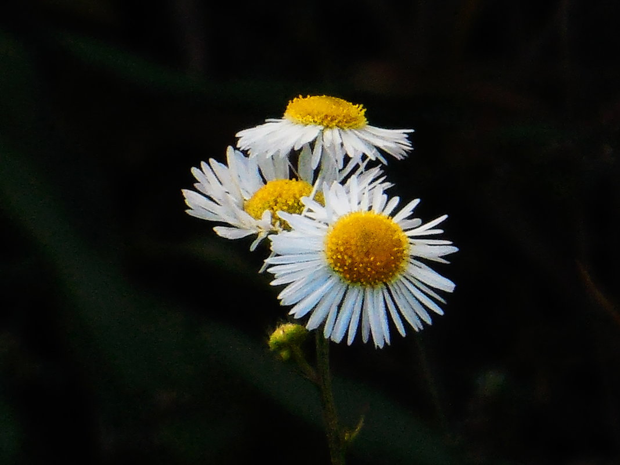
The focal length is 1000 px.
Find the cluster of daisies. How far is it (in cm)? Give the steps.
Position in the image: (329, 220)
Edges: (247, 129), (426, 322)
Apparent size = √((426 - 247)² + (322 - 129)²) = 263 px
Real size ≈ 2.4 cm
Distance = focal length · real size / apparent size = 1000 · 2.4 / 263 = 9.1 cm
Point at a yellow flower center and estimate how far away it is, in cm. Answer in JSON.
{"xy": [325, 112], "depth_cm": 9.9}
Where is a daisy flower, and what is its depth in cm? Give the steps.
Position in the image: (254, 194)
Edges: (185, 200), (388, 183)
Apparent size = √((388 - 185)² + (200 - 183)²) = 204 px
Real size ≈ 1.9 cm
Distance = focal length · real size / apparent size = 1000 · 1.9 / 204 = 9.3 cm
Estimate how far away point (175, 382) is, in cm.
12.5
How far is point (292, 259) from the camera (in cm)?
8.6
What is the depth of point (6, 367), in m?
0.13
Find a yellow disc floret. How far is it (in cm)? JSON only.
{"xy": [367, 248], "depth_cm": 8.8}
